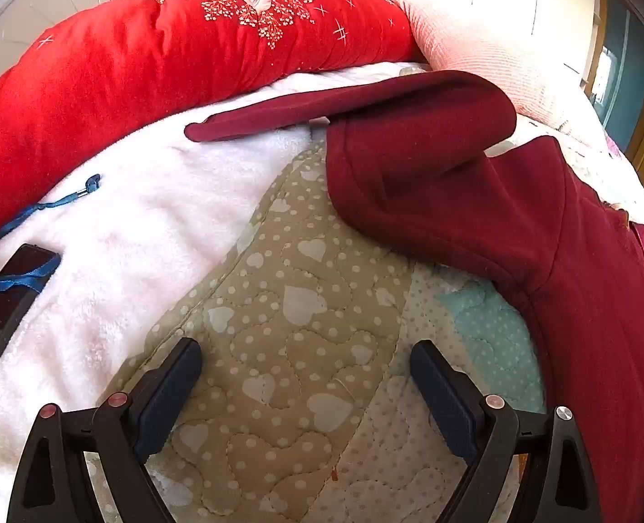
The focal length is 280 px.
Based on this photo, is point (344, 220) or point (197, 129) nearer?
point (344, 220)

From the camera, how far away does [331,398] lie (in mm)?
87

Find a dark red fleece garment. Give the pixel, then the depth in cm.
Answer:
[513, 211], 13.9 cm

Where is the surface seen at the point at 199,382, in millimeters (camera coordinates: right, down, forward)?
(-43, 43, 86)

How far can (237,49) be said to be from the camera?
0.692 ft

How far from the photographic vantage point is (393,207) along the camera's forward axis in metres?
0.131

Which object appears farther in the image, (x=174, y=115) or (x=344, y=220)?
(x=174, y=115)

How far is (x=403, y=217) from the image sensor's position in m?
0.126

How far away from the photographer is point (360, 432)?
0.080m

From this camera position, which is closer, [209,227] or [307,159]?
[209,227]

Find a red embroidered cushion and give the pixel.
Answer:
(127,80)

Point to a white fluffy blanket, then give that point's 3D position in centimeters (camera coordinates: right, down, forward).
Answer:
(137, 228), at (-11.2, -2.1, 14.3)

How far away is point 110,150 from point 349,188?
233 mm

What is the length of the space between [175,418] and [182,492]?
2.7 centimetres

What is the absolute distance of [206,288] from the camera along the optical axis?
0.364 ft

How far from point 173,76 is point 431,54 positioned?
0.376 metres

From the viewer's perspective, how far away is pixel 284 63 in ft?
0.895

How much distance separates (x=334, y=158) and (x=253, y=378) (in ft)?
0.369

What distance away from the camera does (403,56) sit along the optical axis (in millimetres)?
442

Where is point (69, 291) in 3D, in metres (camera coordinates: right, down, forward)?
(-0.146, 0.016, 0.112)
